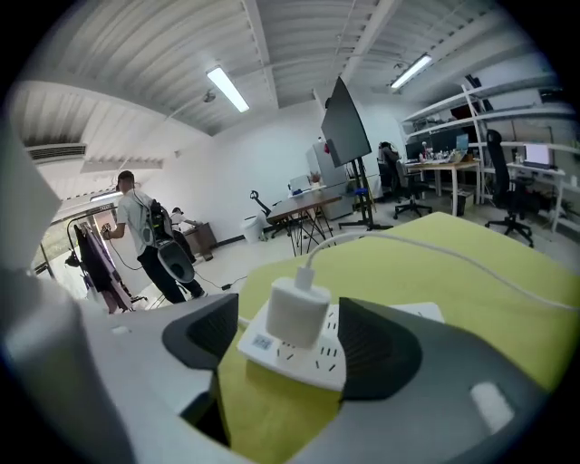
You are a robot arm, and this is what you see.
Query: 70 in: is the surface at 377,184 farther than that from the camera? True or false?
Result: true
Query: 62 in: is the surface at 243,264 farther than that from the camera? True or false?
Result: true
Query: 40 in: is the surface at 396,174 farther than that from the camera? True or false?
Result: true
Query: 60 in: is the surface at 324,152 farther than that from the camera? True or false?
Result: true
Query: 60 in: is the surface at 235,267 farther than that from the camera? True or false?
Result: true
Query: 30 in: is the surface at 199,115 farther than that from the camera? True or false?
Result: true
